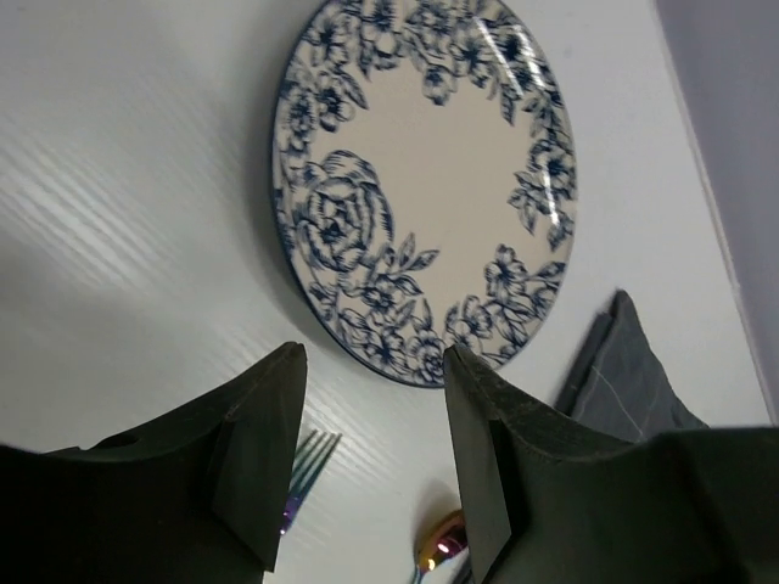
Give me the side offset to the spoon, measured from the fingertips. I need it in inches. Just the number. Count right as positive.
+1.5
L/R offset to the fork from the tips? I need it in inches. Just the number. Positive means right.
-1.3
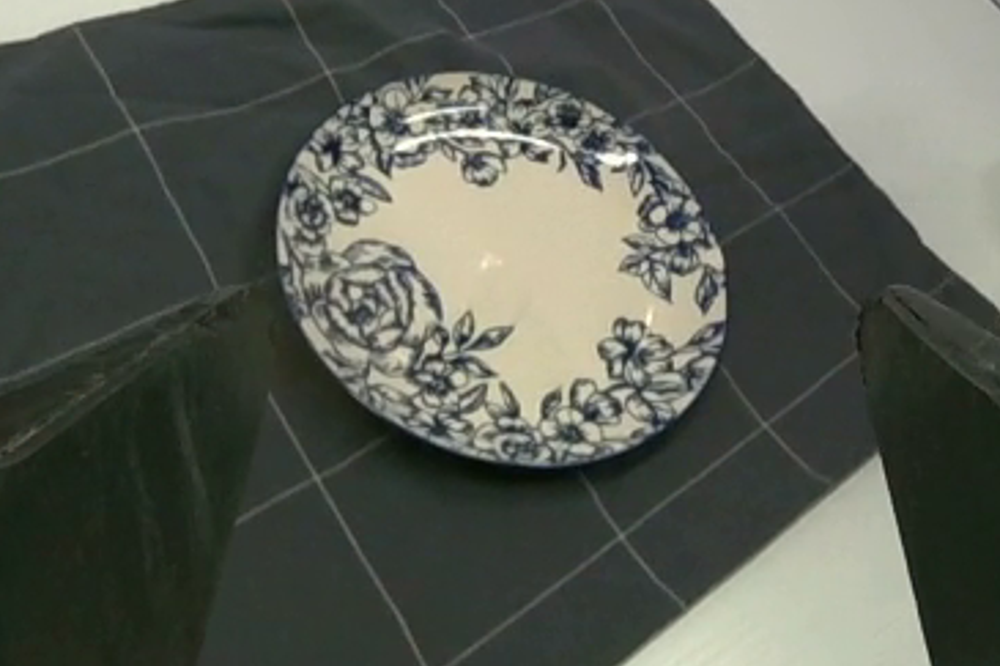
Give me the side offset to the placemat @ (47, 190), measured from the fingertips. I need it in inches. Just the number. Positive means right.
-8.9
